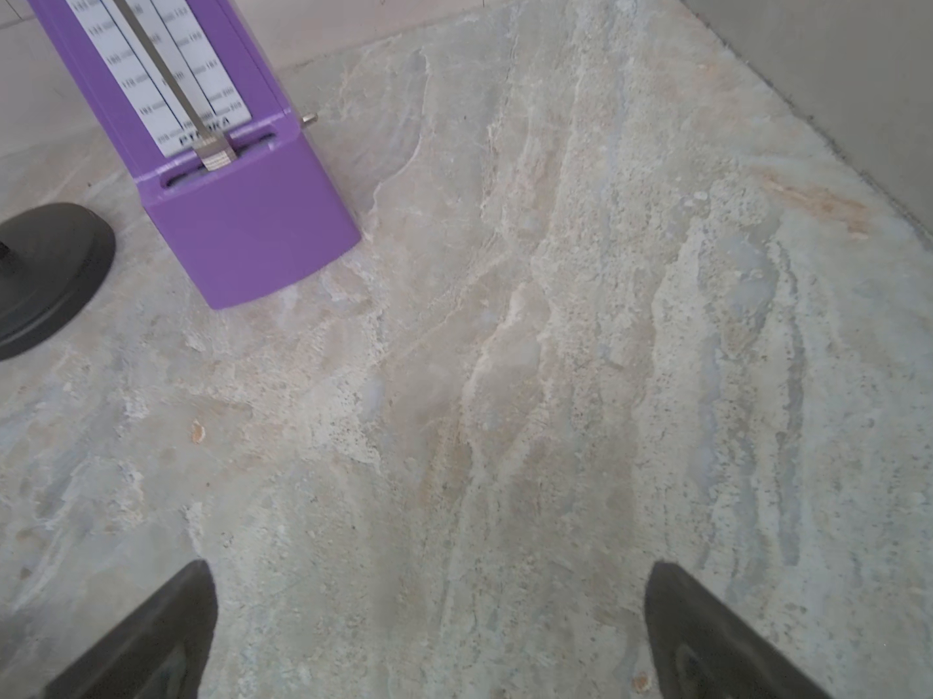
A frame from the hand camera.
How far is the purple metronome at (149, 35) displaced sideways from the gripper fingers?
=> 116 millimeters to the left
In the eye-in-hand camera, how far vertically is the purple metronome from the gripper's approach line?
=> 108 millimeters up
Determine if the end effector, advanced 300 millimeters along its pointing direction, would still be short of the purple metronome.
=> No
